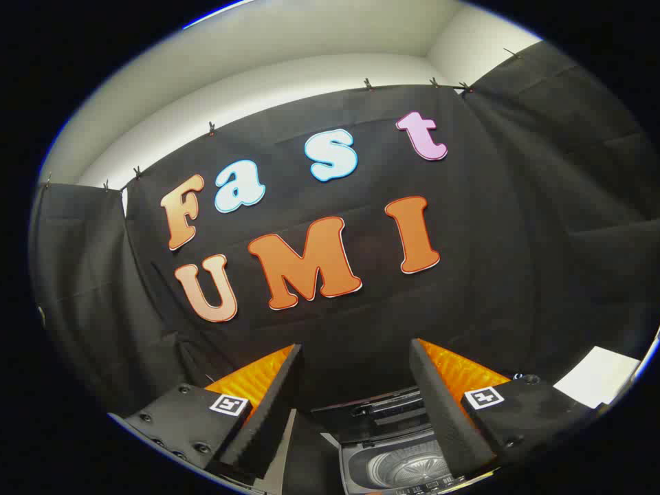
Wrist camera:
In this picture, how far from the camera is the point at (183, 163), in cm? I'd say 93.7cm.
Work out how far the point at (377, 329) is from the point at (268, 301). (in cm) approx 44.9cm
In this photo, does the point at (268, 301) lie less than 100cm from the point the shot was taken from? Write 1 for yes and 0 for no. 1
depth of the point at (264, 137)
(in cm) Maybe 89.4cm.
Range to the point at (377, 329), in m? It's about 0.808m away.
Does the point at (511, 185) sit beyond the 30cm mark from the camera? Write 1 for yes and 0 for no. 1
